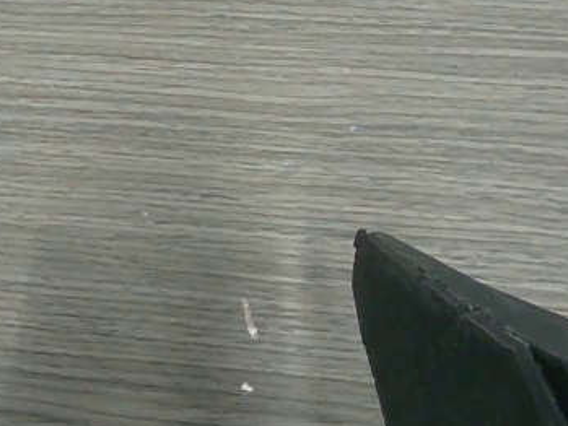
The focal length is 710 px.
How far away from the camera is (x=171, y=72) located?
210 mm

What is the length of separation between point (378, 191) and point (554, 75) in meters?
0.07

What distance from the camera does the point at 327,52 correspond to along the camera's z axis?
217mm

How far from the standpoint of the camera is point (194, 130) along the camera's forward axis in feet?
0.67

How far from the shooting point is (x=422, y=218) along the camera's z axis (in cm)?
20.2

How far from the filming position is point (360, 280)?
0.510 feet

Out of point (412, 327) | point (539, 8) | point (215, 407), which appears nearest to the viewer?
point (412, 327)

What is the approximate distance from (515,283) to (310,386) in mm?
61

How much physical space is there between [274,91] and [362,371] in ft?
0.27

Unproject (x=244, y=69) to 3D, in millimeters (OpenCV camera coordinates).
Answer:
(-12, -44, 212)

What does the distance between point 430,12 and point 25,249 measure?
0.466ft

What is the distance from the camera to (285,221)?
0.20 meters

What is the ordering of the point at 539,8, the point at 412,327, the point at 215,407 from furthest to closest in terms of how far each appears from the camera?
the point at 539,8, the point at 215,407, the point at 412,327

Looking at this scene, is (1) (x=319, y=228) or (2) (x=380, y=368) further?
(1) (x=319, y=228)

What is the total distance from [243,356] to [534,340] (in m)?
0.10

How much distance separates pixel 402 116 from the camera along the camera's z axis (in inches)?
8.34

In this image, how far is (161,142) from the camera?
0.20 m

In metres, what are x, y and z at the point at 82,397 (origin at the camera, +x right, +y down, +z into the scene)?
(-0.052, 0.047, 0.177)

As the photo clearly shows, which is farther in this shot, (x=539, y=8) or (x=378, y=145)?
(x=539, y=8)

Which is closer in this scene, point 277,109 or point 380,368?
point 380,368

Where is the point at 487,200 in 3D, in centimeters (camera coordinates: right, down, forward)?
(5.4, -0.4, 20.6)

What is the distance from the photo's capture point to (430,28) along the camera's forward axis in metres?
0.22

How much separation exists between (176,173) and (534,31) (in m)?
0.12
